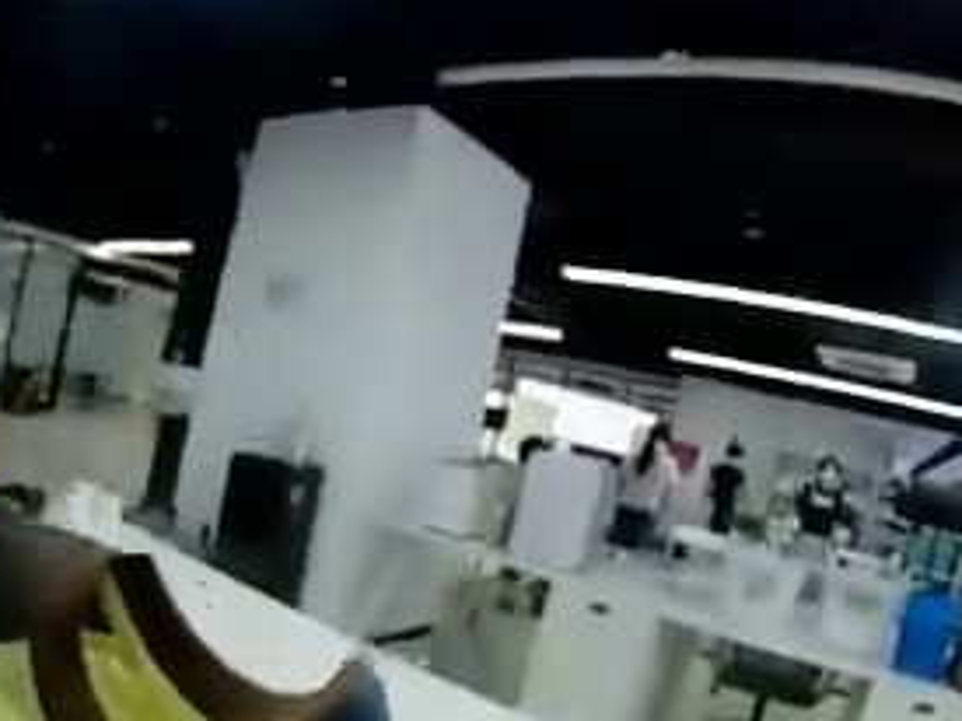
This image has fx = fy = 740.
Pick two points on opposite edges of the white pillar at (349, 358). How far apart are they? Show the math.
Actual size ~ 136.7 cm
Endpoints: (213, 329), (483, 388)
Size in pixels = sqrt((483 - 213)**2 + (388 - 329)**2) = 276 px
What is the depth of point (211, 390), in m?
3.564
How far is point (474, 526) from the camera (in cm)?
284.2
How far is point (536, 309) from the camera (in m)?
6.205
